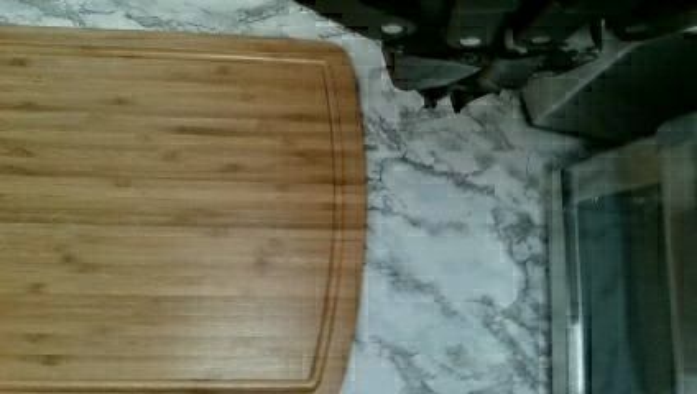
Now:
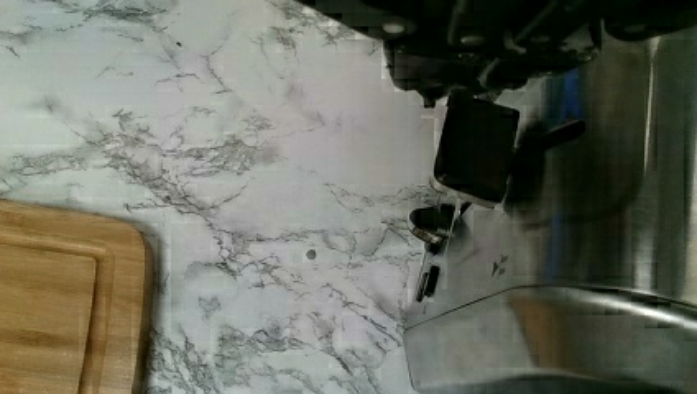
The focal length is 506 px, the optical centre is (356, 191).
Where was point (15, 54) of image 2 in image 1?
out of view
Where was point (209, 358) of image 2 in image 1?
[395, 126]
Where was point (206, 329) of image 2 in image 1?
[390, 109]
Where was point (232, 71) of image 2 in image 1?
out of view
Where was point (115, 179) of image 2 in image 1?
[309, 19]
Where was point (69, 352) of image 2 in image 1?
[321, 123]
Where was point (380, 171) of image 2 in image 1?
out of view
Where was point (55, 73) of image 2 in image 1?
out of view
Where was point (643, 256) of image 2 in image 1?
out of view
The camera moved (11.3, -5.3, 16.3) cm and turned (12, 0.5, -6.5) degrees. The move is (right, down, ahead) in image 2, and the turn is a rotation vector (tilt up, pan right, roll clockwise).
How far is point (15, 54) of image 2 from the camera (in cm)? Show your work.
Match in image 1: out of view, so can't triangulate
Depth by eye ~ 33.4 cm
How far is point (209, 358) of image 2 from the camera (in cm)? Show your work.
Match in image 1: (395, 126)
Lens distortion: small
With the camera's turn undone = (395, 126) rotated by (-12, -0.5, 6.5) degrees = (391, 237)
Shift in x = 391 - 209 = 182 px
Pixels from centre = 391 - 356 = 35 px
Depth = (focal length * move right - pixels from centre * move ahead) / shift = (506 * 11.3 - 35 * 16.3) / 182 = (5717.8 - 570.5) / 182 = 5147.3 / 182 = 28.3 cm
